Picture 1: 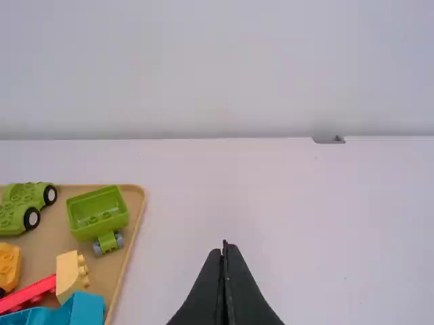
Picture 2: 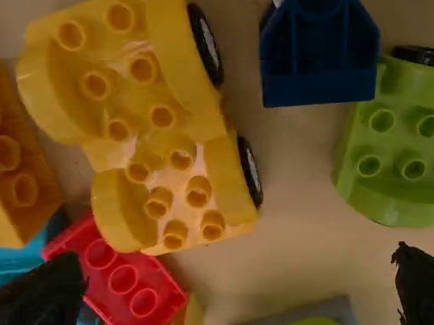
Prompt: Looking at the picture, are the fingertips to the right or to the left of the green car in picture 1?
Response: right

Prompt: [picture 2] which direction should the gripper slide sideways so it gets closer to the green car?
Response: right

